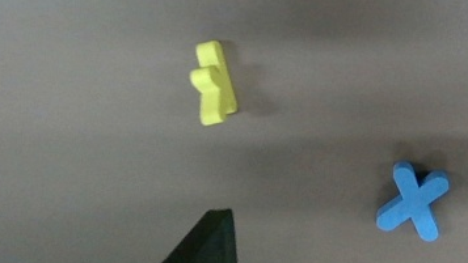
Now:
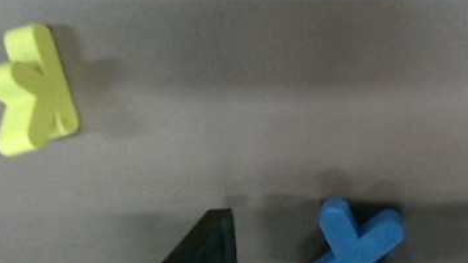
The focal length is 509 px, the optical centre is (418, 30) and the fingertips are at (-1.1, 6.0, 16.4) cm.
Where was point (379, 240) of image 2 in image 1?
[432, 189]
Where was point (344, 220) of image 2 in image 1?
[409, 175]
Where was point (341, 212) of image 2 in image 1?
[407, 170]
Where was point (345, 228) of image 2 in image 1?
[410, 181]
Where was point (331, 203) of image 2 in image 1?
[400, 164]
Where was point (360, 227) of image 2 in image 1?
[420, 180]
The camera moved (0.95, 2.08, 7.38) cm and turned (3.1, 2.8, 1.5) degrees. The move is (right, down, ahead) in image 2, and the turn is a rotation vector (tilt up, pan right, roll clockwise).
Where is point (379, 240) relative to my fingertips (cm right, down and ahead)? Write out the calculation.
Same point in image 1: (432, 189)
Lens distortion: small
Corrected for the turn = (432, 189) rotated by (-3.1, -2.8, -1.5) degrees = (412, 220)
Disparity in x = 412 - 379 = 33 px
Pixels from centre = 412 - 418 = -6 px
Depth = (focal length * move right - pixels from centre * move ahead) / disparity = (509 * 0.95 - (-6) * 7.38) / 33 = (483.55 - (-44.28)) / 33 = 527.83 / 33 = 16.0 cm
Right of the camera = (x - centre x) * depth / focal length = (379 - 418) * 16.0 / 509 = -1.2 cm
Down from the camera = (y - centre y) * depth / focal length = (240 - 30) * 16.0 / 509 = 6.6 cm
From the fingertips = (right, down, depth) - fingertips = (-1.2, 6.6, 16.0) - (-1.1, 6.0, 16.4) = (-0.1, 0.6, -0.4) cm
Between the fingers? yes
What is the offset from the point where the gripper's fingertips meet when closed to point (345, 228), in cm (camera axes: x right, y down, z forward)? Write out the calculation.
Same point in image 1: (410, 181)
Lens distortion: small
Corrected for the turn = (410, 181) rotated by (-3.1, -2.8, -1.5) degrees = (389, 212)
Disparity in x = 389 - 345 = 44 px
Pixels from centre = 389 - 418 = -29 px
Depth = (focal length * move right - pixels from centre * move ahead) / disparity = (509 * 0.95 - (-29) * 7.38) / 44 = (483.55 - (-214.02)) / 44 = 697.57 / 44 = 15.9 cm
Right of the camera = (x - centre x) * depth / focal length = (345 - 418) * 15.9 / 509 = -2.3 cm
Down from the camera = (y - centre y) * depth / focal length = (228 - 30) * 15.9 / 509 = 6.2 cm
From the fingertips = (right, down, depth) - fingertips = (-2.3, 6.2, 15.9) - (-1.1, 6.0, 16.4) = (-1.2, 0.2, -0.5) cm
Between the fingers? yes
